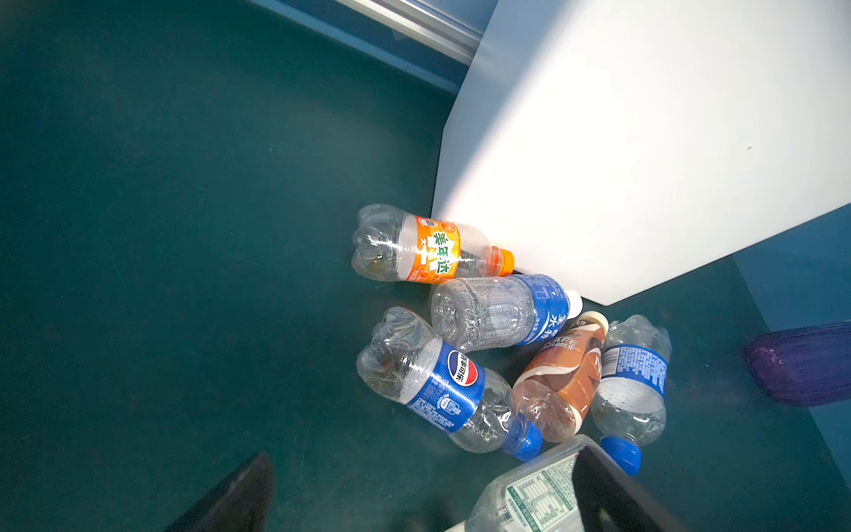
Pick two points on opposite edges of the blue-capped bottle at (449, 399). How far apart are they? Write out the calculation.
Actual size ≈ 5.0 cm
Opposite edges: (432, 423), (475, 363)
Size in pixels = √((475 - 432)² + (423 - 363)²) = 74 px
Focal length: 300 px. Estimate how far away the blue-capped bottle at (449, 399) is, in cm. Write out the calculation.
Distance from the camera = focal length · actual size / size in pixels = 300 · 5.0 / 74 = 20.3 cm
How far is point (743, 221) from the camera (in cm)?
23.8
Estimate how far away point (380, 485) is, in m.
0.21
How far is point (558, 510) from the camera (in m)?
0.19
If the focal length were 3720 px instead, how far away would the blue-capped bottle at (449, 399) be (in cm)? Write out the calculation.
Distance from the camera = focal length · actual size / size in pixels = 3720 · 5.0 / 74 = 251.4 cm
